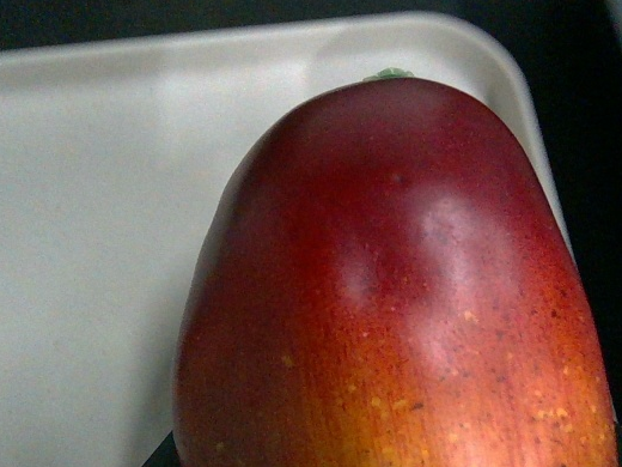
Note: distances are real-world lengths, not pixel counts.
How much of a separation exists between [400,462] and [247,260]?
32 mm

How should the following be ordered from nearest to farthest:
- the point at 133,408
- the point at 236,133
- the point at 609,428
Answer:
the point at 609,428 → the point at 133,408 → the point at 236,133

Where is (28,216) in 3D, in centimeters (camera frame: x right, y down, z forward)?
(-8.7, -0.5, 15.1)

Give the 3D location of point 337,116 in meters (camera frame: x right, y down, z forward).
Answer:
(0.004, -0.018, 0.073)

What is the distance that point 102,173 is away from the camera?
0.509ft

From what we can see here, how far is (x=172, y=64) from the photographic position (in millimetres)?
162

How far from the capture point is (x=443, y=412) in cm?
5.6

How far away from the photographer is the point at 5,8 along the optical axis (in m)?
0.176

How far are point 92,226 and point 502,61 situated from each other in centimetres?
13.2

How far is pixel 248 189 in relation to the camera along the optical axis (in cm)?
7.3

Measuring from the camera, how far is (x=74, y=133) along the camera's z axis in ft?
0.524

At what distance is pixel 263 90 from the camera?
0.529ft

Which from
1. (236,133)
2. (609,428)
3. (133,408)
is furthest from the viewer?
(236,133)

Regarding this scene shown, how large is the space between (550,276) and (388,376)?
2.7 cm

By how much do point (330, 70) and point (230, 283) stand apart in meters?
0.115

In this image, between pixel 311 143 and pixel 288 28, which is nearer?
pixel 311 143

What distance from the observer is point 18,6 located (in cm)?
17.6

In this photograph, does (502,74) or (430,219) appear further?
(502,74)

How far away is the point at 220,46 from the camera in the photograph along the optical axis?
0.160 meters

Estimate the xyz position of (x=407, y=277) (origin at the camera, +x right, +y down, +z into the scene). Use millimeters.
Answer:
(12, 5, 60)

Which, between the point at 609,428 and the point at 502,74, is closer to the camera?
the point at 609,428

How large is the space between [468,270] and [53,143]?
146 mm

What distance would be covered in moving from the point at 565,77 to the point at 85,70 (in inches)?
6.32
